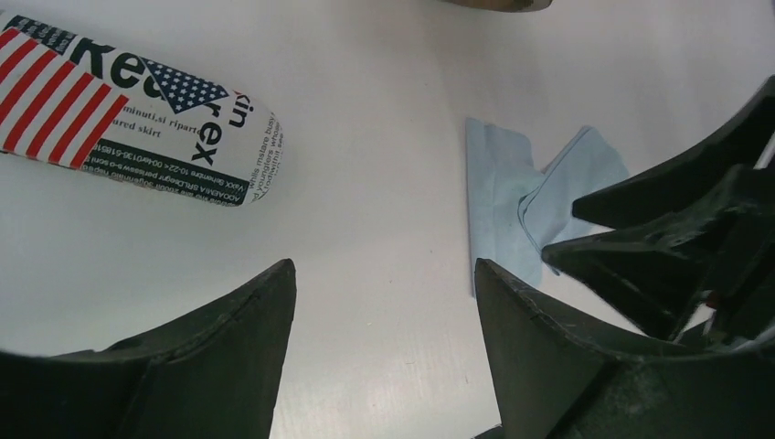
Depth-wise, along the approach, the light blue cloth located at (x=520, y=198) lies in front of the fingers by 134 mm.
In the photo, the light blue cloth located at (x=520, y=198) is found to the right of the gripper.
